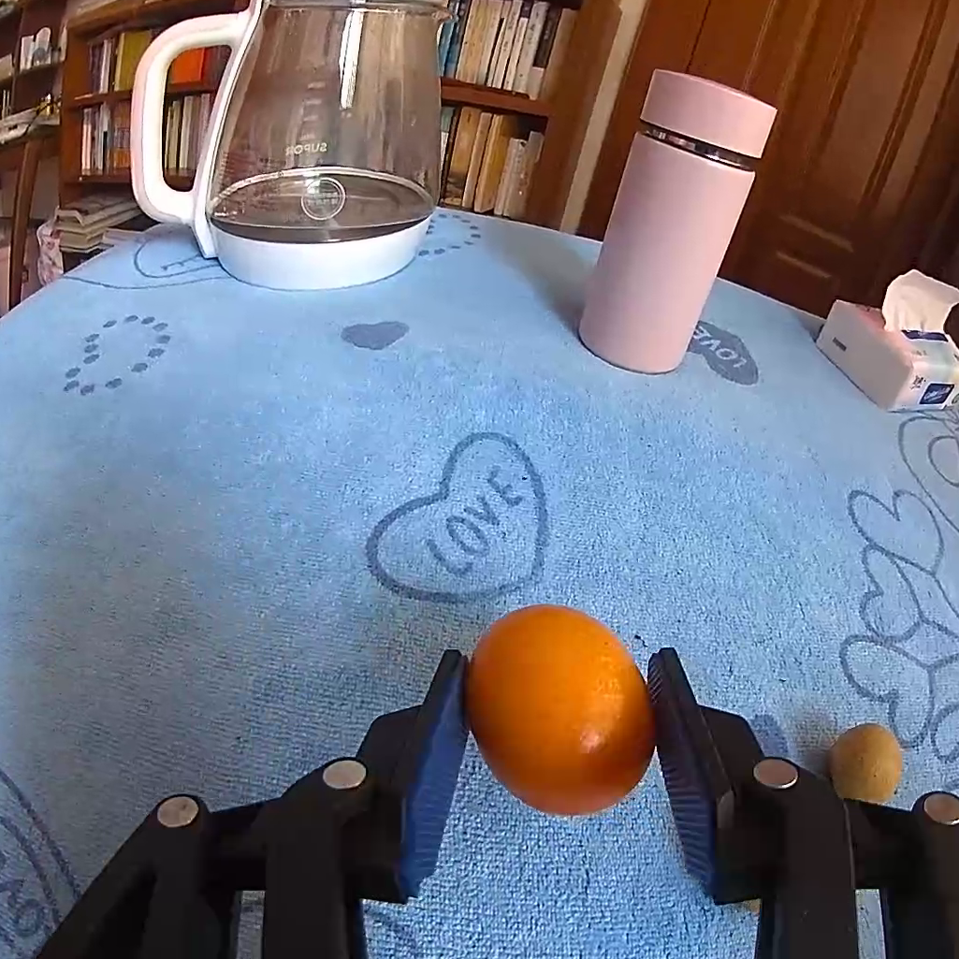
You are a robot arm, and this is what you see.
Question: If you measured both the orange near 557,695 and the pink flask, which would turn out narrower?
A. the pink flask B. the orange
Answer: B.

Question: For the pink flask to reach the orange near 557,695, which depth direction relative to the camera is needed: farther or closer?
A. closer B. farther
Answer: A.

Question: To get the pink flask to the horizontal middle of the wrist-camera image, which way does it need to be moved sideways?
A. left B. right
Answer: A.

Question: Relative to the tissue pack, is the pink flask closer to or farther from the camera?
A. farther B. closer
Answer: B.

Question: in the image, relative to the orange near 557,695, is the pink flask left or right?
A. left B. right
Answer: B.

